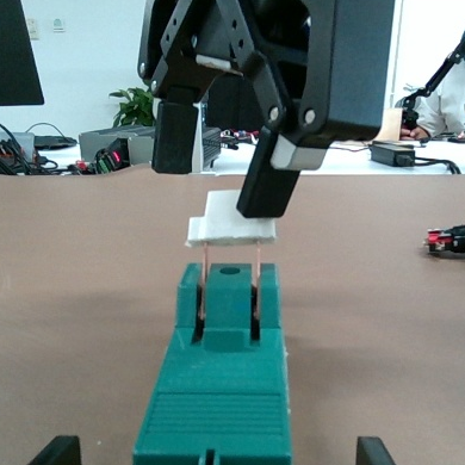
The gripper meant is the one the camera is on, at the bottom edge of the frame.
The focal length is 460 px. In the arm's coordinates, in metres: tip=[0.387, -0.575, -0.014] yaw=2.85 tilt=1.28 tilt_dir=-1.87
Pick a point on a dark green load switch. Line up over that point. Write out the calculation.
Dark green load switch: at (216, 408)
Spot straight below the gripper: (219, 462)
Offset right in the image ≈ 0.001 m
Offset up in the image ≈ -0.014 m (measured parallel to the ground, though from here the point appears above the landing spot)
Image right, in the arm's axes = (cos(yaw), sin(yaw)) = (cos(2.85), sin(2.85)) = (-0.958, 0.287)
Image up, in the arm's axes = (-sin(yaw), cos(yaw)) = (-0.287, -0.958)
Move = offset right * image right + offset up * image up = 0.001 * (-0.958, 0.287) + (-0.014) * (-0.287, -0.958) = (0.003, 0.014) m
Goal = tip + move = (0.387, -0.575) + (0.003, 0.014) = (0.390, -0.561) m
Length of the move = sqrt(0.003^2 + 0.014^2) = 0.014 m
Lined up to begin with (within 0.02 m)? 0.014 < 0.02, so yes
